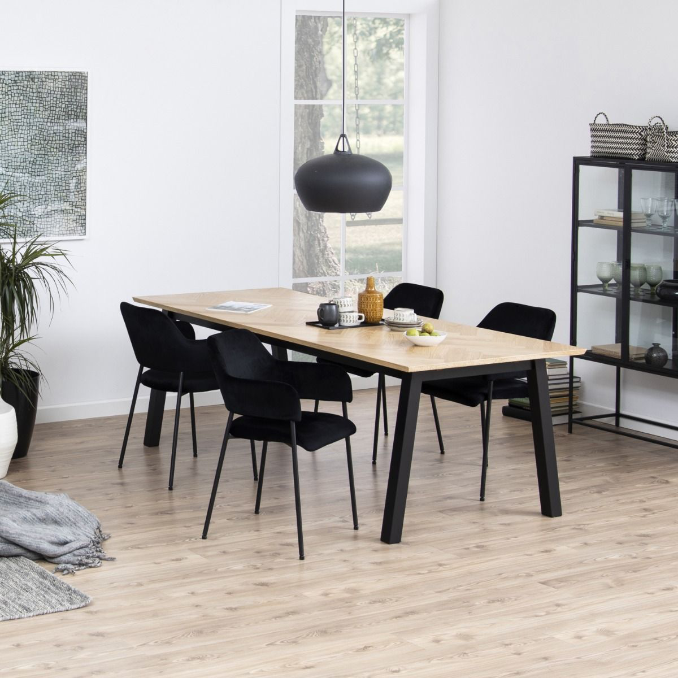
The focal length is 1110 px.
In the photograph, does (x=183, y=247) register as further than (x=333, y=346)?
Yes

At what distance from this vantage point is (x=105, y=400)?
691cm

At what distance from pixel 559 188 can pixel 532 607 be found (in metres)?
3.61

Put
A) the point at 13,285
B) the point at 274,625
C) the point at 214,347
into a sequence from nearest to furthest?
the point at 274,625, the point at 214,347, the point at 13,285

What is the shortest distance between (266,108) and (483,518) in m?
3.36

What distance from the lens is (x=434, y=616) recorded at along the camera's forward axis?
3865 millimetres

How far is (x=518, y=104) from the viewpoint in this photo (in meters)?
7.19

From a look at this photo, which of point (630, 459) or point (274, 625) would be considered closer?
point (274, 625)

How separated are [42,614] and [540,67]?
472 centimetres

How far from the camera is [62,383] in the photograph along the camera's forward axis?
22.1 feet

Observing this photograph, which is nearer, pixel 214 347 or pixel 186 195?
pixel 214 347

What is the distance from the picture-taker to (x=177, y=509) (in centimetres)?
502

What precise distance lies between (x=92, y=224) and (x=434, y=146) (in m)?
2.55

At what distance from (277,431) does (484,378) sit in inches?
53.1

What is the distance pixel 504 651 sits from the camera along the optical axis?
358 cm

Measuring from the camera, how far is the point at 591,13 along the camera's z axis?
21.7 ft

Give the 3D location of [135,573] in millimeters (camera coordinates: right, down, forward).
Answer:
(-779, 898, 4234)

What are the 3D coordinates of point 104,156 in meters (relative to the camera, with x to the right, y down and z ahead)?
(-1.41, -1.10, 6.68)

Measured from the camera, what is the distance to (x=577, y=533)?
4738 mm

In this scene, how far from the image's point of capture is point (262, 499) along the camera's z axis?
5.18 meters

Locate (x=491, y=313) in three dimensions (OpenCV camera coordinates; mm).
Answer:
(810, -136, 5867)

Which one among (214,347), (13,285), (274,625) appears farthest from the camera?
(13,285)

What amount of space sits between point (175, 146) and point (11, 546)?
322 centimetres
